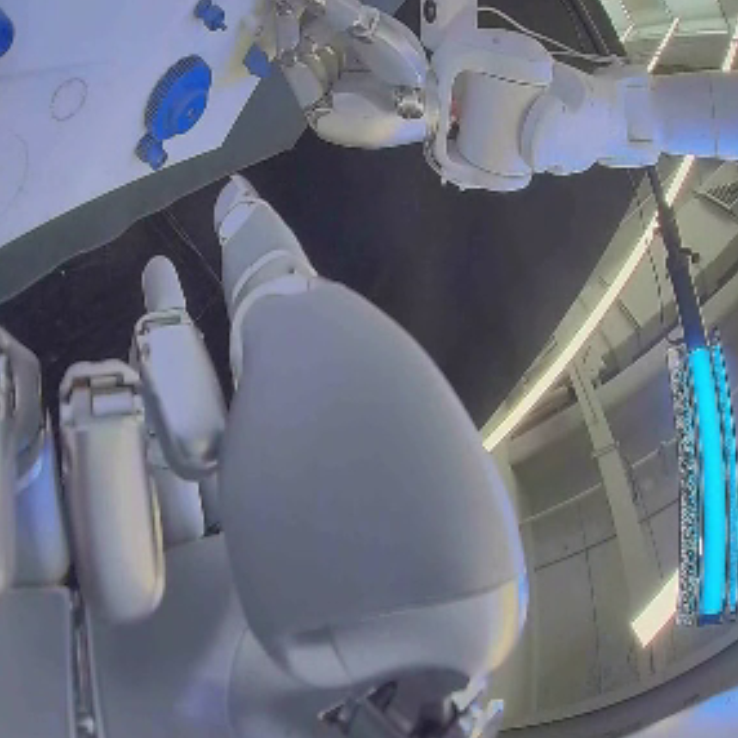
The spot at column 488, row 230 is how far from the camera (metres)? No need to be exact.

1.11 meters

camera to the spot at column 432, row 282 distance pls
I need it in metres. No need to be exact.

1.15 meters

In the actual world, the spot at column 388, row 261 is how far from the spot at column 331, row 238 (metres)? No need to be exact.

0.19 meters

